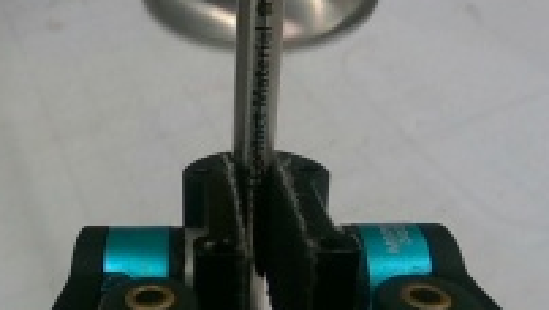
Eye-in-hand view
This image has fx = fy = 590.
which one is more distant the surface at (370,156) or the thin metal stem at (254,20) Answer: The surface at (370,156)
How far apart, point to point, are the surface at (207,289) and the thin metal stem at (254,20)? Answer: 1.7 inches
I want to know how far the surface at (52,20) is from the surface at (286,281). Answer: 12.1 inches
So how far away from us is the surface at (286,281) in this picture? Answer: 3.5 inches
